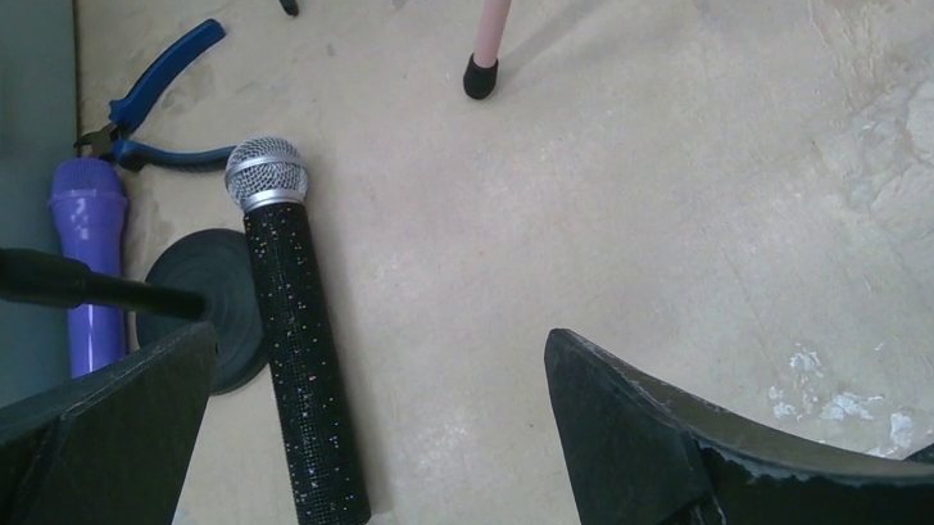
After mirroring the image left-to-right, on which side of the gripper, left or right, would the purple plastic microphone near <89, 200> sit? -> Right.
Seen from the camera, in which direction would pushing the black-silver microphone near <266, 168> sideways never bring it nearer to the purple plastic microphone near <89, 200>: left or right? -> Right.
